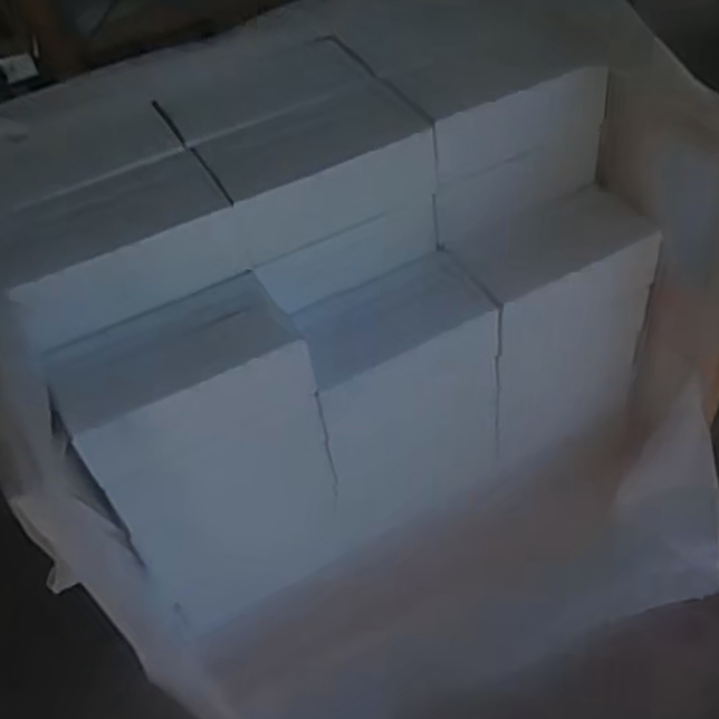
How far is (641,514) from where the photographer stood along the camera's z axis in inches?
55.42

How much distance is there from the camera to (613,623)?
4.469 ft

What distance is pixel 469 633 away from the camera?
4.525 ft

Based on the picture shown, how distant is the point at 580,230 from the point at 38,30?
4.065 ft

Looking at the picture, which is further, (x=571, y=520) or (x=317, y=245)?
(x=571, y=520)

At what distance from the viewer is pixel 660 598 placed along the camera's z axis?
1.365 metres

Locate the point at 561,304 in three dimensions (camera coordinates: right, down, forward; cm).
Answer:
(36.5, -9.7, 143.9)

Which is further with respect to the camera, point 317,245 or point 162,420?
point 317,245

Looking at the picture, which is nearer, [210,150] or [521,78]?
[210,150]

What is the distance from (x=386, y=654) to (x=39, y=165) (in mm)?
943

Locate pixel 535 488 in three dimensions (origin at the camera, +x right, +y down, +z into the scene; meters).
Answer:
(0.324, 0.237, 1.438)

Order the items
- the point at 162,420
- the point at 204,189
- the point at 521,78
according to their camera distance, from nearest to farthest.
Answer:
the point at 162,420, the point at 204,189, the point at 521,78

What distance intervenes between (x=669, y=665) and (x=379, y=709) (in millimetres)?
507

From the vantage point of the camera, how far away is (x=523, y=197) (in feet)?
4.543

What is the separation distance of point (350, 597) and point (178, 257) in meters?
0.625

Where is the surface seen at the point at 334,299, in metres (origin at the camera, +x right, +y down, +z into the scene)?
(-0.037, -0.094, 1.350)

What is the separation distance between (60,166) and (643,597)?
1.179 m

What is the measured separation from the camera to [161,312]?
45.82 inches

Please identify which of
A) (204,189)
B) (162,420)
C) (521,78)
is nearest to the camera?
(162,420)

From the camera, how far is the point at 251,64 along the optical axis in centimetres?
136.6

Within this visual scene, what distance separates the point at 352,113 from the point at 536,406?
23.43 inches

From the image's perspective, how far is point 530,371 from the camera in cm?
143.9

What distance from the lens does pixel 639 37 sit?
1.320m
